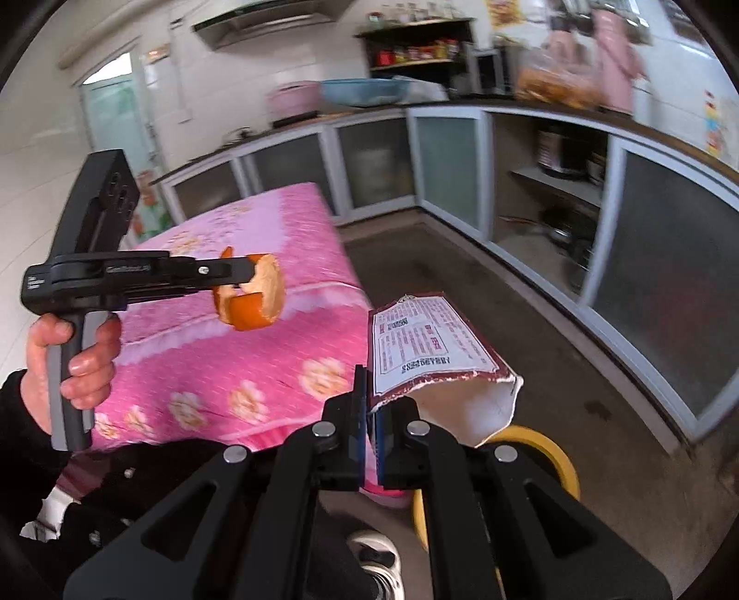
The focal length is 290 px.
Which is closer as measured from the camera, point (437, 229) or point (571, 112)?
point (571, 112)

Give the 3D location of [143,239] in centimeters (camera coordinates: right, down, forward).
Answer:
(-189.8, -51.0, 178.8)

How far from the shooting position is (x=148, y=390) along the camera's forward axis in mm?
256

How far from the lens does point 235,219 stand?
2.206 ft

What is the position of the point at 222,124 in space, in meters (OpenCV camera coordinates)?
(-0.977, -1.162, 1.433)

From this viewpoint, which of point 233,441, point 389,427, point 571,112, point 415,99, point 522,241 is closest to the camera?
point 389,427

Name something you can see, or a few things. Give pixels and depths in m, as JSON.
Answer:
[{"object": "pink flowered cloth", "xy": [259, 350], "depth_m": 0.289}, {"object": "peel", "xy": [257, 300], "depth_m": 0.172}, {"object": "round yellow-rimmed bin", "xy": [549, 456], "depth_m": 0.352}]

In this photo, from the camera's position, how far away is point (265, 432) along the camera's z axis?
0.289 meters

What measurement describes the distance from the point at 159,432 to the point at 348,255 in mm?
1339

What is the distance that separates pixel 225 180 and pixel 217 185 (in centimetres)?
5.2

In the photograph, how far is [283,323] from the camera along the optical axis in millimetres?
312

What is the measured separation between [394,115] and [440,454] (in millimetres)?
1603

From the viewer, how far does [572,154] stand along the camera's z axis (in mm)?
774

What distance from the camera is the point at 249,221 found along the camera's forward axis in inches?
25.01

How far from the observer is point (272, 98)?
1295mm

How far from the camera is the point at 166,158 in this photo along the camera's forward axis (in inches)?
55.06

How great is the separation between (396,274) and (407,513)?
98.7cm

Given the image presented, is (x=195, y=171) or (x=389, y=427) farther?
(x=195, y=171)
